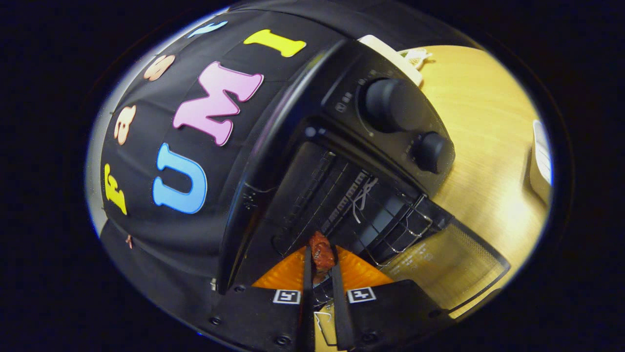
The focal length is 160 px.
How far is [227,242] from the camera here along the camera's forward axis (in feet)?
0.268

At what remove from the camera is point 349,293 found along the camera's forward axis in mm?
61

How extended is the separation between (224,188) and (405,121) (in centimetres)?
69.7

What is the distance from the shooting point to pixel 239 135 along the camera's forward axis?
55.7cm

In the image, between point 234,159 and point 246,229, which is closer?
point 246,229

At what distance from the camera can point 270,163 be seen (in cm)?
6.8

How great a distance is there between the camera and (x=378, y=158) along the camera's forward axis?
88mm

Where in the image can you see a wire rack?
(391,220)

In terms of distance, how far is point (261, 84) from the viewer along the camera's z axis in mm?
501

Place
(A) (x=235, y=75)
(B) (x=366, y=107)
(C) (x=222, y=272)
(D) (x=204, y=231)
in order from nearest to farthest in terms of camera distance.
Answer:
(B) (x=366, y=107) → (C) (x=222, y=272) → (A) (x=235, y=75) → (D) (x=204, y=231)

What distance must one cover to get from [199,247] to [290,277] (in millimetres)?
845

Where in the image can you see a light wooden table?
(484, 137)

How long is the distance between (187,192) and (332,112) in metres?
0.766

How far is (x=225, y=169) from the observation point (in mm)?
583

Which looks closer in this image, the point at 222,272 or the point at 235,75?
the point at 222,272

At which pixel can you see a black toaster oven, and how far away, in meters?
(302,122), 0.063 meters

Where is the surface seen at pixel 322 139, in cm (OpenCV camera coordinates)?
(0.3, -2.3, 7.1)

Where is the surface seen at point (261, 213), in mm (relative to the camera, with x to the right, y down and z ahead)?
(-29, 19, 78)

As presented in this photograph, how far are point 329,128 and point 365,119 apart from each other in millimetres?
20

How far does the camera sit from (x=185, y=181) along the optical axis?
1.733 ft
